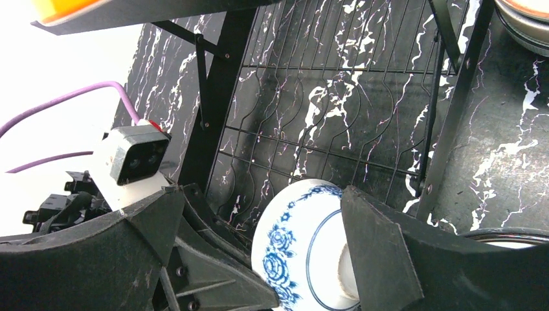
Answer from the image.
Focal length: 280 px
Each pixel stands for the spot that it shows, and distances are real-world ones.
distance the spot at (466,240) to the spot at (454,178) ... 19.2 centimeters.
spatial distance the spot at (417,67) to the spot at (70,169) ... 76.7 centimeters.
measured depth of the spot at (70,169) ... 68.1 centimeters.
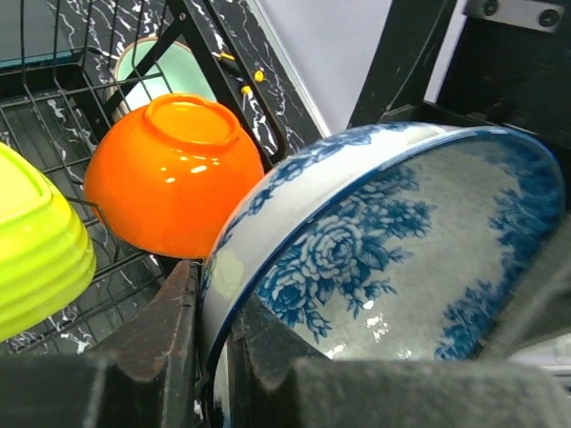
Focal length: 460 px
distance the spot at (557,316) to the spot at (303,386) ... 15.7 centimeters.
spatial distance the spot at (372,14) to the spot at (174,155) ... 60.8 centimeters.
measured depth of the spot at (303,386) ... 3.7 centimeters.
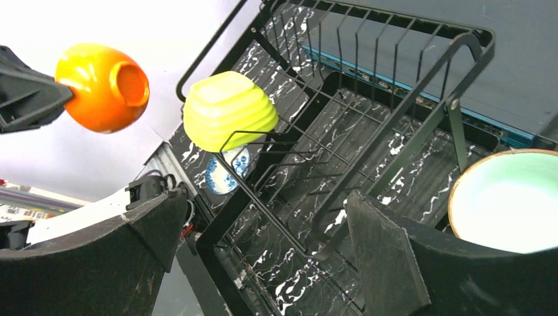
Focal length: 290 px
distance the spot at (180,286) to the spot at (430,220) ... 49.5 centimeters.
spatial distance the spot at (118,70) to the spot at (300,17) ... 53.3 centimeters.
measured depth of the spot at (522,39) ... 37.2 centimeters.
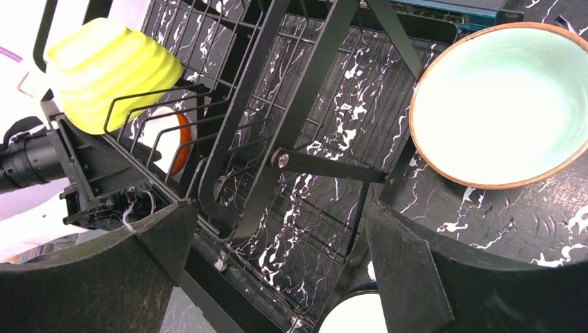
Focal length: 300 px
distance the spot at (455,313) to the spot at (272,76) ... 44.8 centimeters.
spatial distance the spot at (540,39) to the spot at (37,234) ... 66.7 centimeters.
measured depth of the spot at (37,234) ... 47.5 centimeters.
